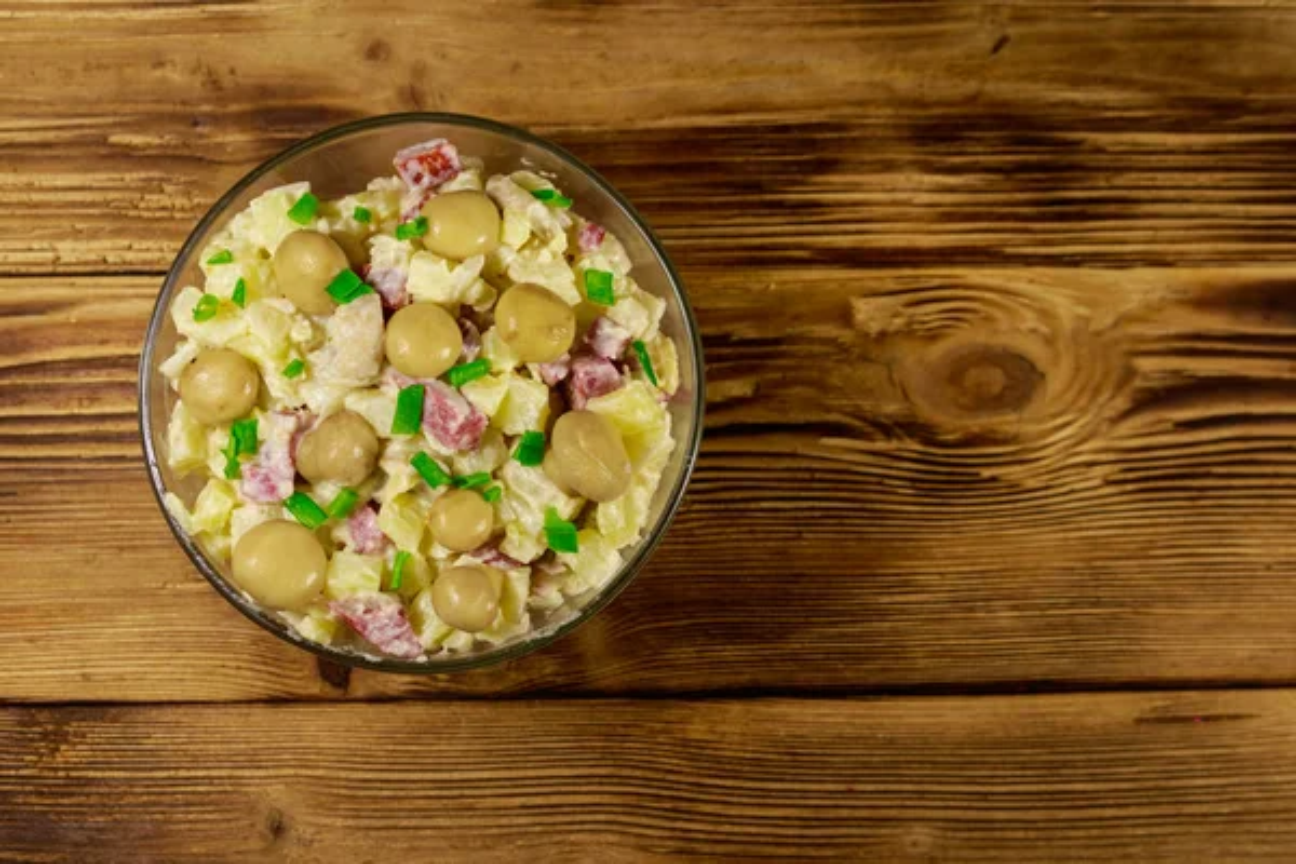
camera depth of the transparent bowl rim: 0.53 m
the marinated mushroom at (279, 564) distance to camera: 0.51 m
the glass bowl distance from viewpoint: 0.56 m
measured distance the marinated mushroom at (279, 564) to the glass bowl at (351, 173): 0.13 m
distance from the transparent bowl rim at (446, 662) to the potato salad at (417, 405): 0.08 m
